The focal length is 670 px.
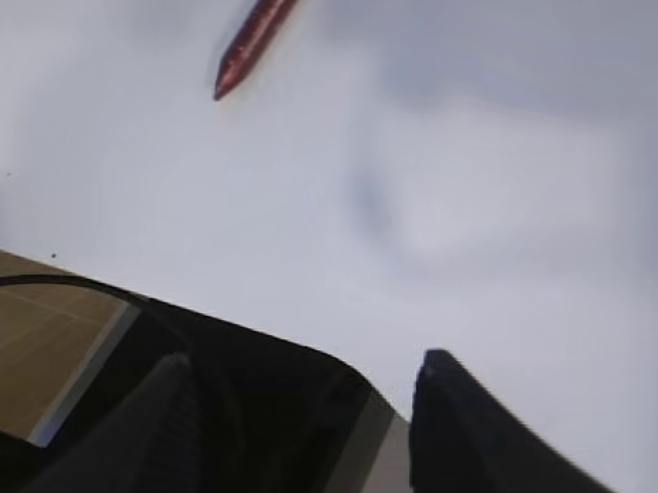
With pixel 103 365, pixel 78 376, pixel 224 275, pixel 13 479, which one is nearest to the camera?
pixel 224 275

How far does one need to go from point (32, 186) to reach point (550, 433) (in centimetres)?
27.8

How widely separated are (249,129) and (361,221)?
0.221ft

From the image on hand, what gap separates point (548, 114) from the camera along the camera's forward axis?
276 mm

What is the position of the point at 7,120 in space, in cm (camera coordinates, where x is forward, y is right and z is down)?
(34.1, -16.5, -6.5)

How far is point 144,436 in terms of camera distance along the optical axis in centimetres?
8.9

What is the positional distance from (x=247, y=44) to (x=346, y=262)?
10.7 cm

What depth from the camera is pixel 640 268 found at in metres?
0.28

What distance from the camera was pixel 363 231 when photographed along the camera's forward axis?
306mm

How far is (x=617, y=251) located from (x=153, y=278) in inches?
8.44

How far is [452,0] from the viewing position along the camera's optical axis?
10.89 inches

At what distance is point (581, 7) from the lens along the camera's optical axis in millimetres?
265

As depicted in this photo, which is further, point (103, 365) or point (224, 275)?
point (103, 365)

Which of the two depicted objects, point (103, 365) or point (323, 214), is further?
point (103, 365)

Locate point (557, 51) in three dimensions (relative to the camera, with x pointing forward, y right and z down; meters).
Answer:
(0.271, 0.091, -0.078)

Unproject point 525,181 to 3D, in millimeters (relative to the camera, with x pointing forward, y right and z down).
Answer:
(284, 82, -27)

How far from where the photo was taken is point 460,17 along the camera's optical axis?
27.7 cm

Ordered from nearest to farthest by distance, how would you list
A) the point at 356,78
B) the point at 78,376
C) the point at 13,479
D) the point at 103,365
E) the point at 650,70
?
the point at 650,70, the point at 356,78, the point at 13,479, the point at 103,365, the point at 78,376

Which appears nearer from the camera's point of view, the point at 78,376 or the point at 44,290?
the point at 78,376

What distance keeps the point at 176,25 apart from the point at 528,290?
0.20m

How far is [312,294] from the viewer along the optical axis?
1.044 ft

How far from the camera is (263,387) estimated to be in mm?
620

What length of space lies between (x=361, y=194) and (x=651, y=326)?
0.13 meters
